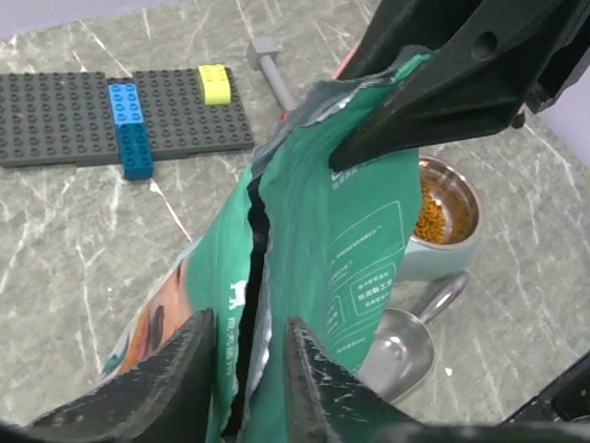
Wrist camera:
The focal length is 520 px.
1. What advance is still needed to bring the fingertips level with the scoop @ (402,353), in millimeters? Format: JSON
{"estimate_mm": 199}
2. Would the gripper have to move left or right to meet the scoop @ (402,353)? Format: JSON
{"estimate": "right"}
